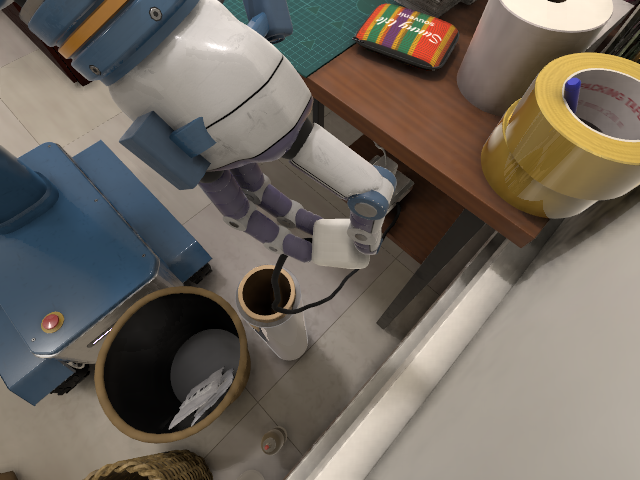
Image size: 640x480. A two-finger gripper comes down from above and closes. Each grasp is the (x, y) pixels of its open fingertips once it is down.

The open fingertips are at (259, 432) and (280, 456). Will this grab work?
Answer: Yes

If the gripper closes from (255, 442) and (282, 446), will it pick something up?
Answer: Yes

